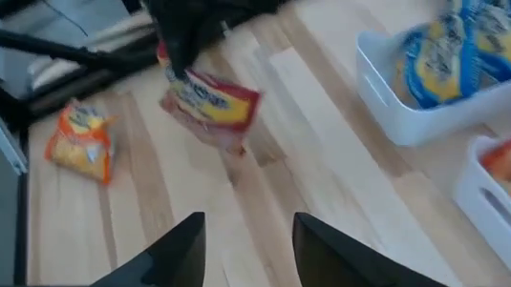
The horizontal offset in the image from the tool tip to the blue Maruchan noodle packet at (439,63) is 22 cm right.
Ignoring sideways offset, the blue Maruchan noodle packet at (439,63) is ahead of the fingertips along the gripper's pointing direction by 25 cm.
In the camera picture, the jaws need to travel toward the blue Maruchan noodle packet at (439,63) by going up.
